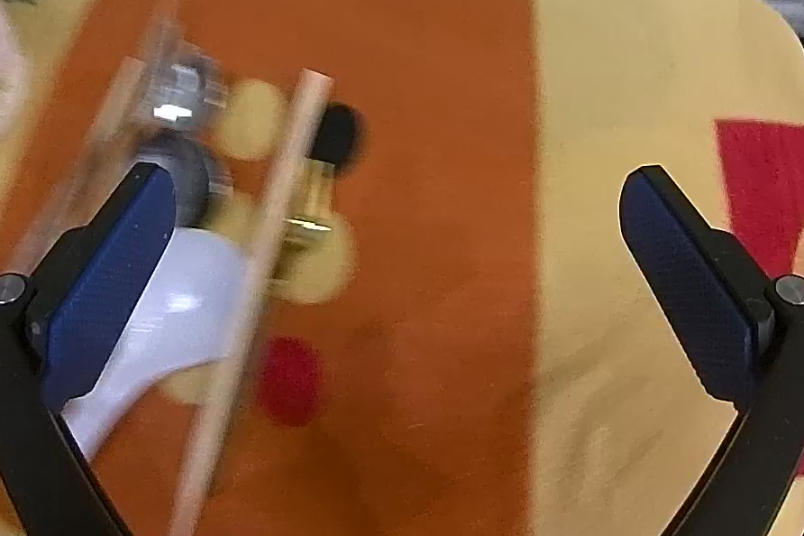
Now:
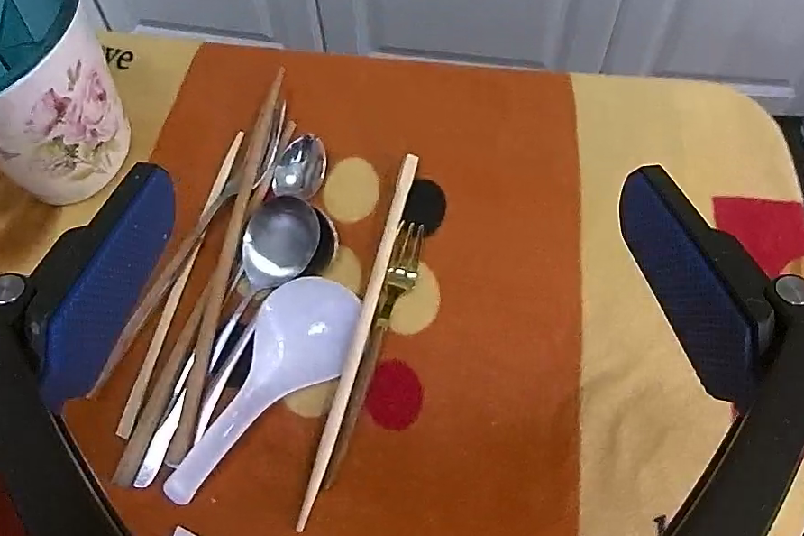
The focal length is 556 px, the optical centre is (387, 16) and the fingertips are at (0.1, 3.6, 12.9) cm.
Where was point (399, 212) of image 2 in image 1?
[302, 148]
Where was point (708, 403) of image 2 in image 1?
[706, 403]
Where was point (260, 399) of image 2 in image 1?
[123, 384]
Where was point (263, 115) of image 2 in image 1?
[153, 38]
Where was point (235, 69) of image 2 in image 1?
out of view
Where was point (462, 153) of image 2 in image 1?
[392, 72]
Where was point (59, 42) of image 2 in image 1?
out of view
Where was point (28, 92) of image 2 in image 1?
out of view
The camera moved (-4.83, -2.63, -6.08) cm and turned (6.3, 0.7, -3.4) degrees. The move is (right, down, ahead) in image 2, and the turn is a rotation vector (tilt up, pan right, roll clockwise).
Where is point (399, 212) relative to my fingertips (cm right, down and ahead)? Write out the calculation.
Same point in image 1: (302, 148)
Lens distortion: small
With the camera's turn undone = (302, 148) rotated by (-6.3, -0.7, 3.4) degrees = (282, 209)
Shift in x = 282 - 399 = -117 px
Pixels from centre = 282 - 387 = -105 px
Depth = (focal length * move right - pixels from centre * move ahead) / shift = (556 * (-4.83) - (-105) * (-6.08)) / (-117) = (-2685.48 - 638.4) / (-117) = -3323.88 / (-117) = 28.4 cm
Right of the camera ≈ 0.6 cm
Down from the camera ≈ 10.5 cm
Offset = (right, down, depth) - fingertips = (0.6, 10.5, 28.4) - (0.1, 3.6, 12.9) = (0.5, 6.9, 15.5) cm
Between the fingers? no
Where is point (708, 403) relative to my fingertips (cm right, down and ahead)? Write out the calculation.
Same point in image 1: (706, 403)
Lens distortion: too large to triangulate
Depth by eye ≈ 18.8 cm
Right of the camera ≈ 15.7 cm
Down from the camera ≈ 18.9 cm
Offset = (right, down, depth) - fingertips = (15.7, 18.9, 18.8) - (0.1, 3.6, 12.9) = (15.6, 15.3, 5.9) cm
Between the fingers? no
